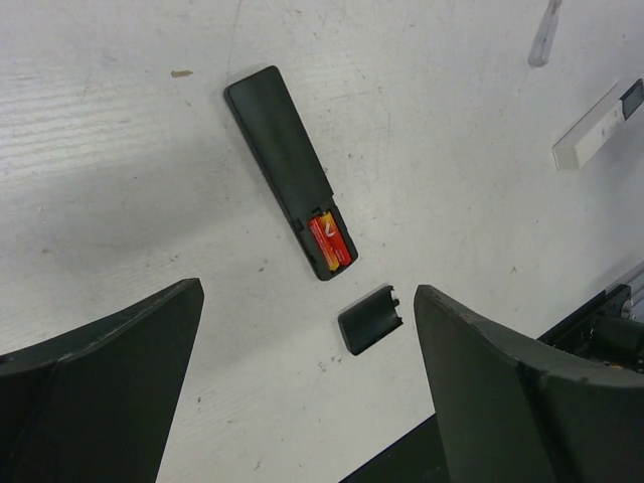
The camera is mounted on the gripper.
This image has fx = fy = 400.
Distance of the spot at pixel column 254, row 348 from the lens?
A: 179 millimetres
B: 283 millimetres
Answer: B
Could you estimate how much farther the spot at pixel column 233, row 333 is from the camera than the spot at pixel column 69, row 377?
A: 364 millimetres
B: 60 millimetres
C: 109 millimetres
D: 199 millimetres
Answer: D
From where this photo was taken, how far away is the spot at pixel column 211, row 203?
A: 250 millimetres
B: 133 millimetres
C: 71 millimetres
Answer: A
